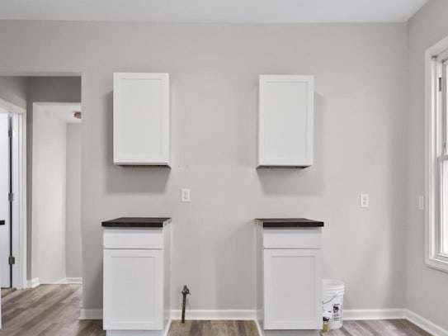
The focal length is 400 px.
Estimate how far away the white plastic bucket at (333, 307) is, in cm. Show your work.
Edges: (333, 279), (333, 329)
True span ≈ 38.9 cm
Apparent span = 329 − 279 = 50 px
Depth = focal length × true span ÷ apparent span = 400 × 38.9 ÷ 50 = 311.2 cm
